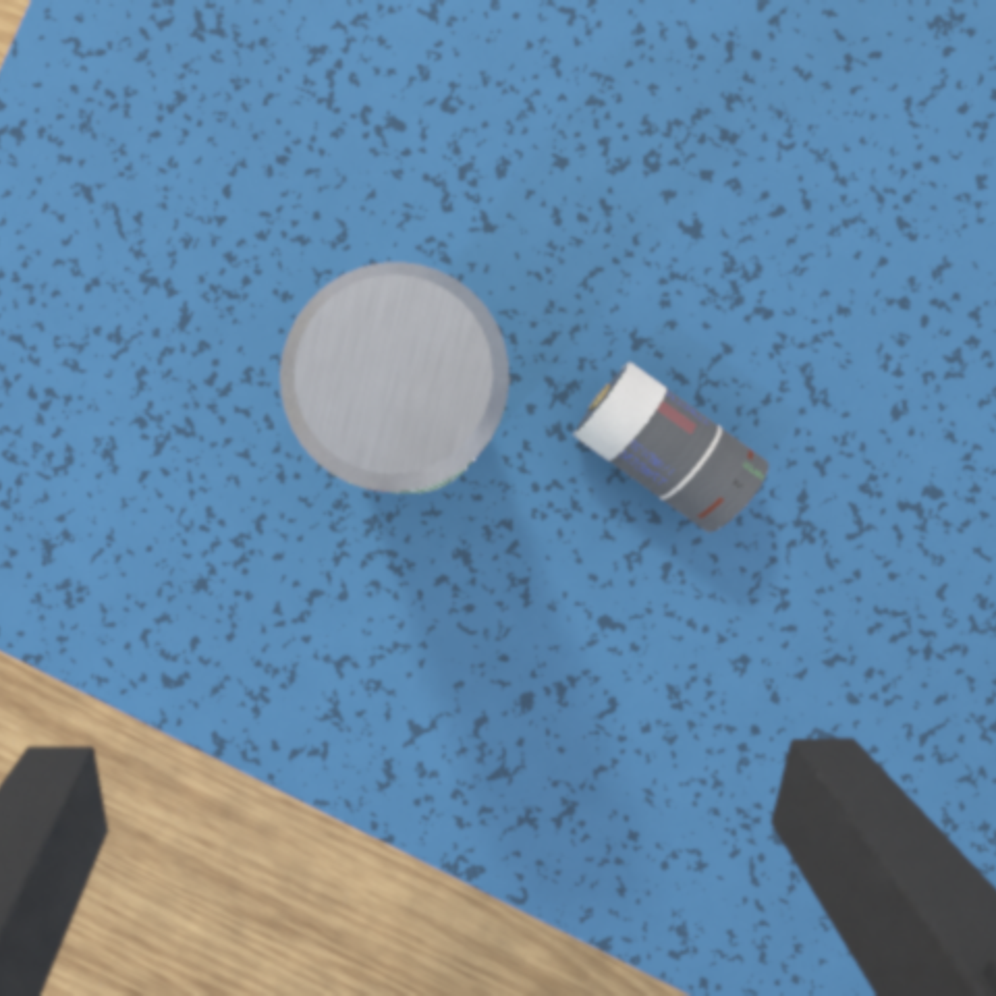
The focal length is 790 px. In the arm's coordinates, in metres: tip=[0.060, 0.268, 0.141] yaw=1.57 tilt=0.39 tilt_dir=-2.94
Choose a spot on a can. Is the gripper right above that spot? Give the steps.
Can: pixel (395, 378)
Spot straight below the gripper: (443, 605)
Error right in the picture ≈ -0.011 m
Error up in the picture ≈ 0.070 m
Picture right, in the arm's axes = (cos(yaw), sin(yaw)) = (cos(1.57), sin(1.57)) = (0.001, 1.000)
Picture up, in the arm's axes = (-sin(yaw), cos(yaw)) = (-1.000, 0.001)
Move = error right × picture right + error up × picture up = -0.011 × (0.001, 1.000) + 0.070 × (-1.000, 0.001) = (-0.070, -0.011) m
Goal = tip + move = (0.060, 0.268) + (-0.070, -0.011) = (-0.010, 0.257) m
Distance to move = √((-0.070)² + (-0.011)²) = 0.071 m
Lined up (within 0.02 m)? 0.071 ≥ 0.02, so no
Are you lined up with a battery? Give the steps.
Battery: pixel (671, 449)
Spot straight below the gripper: (443, 605)
Error right in the picture ≈ 0.079 m
Error up in the picture ≈ 0.060 m
Picture right, in the arm's axes = (cos(yaw), sin(yaw)) = (cos(1.57), sin(1.57)) = (0.001, 1.000)
Picture up, in the arm's axes = (-sin(yaw), cos(yaw)) = (-1.000, 0.001)
Move = error right × picture right + error up × picture up = 0.079 × (0.001, 1.000) + 0.060 × (-1.000, 0.001) = (-0.060, 0.079) m
Goal = tip + move = (0.060, 0.268) + (-0.060, 0.079) = (0.000, 0.347) m
Distance to move = √((-0.060)² + 0.079²) = 0.099 m
Lined up (within 0.02 m)? 0.099 ≥ 0.02, so no
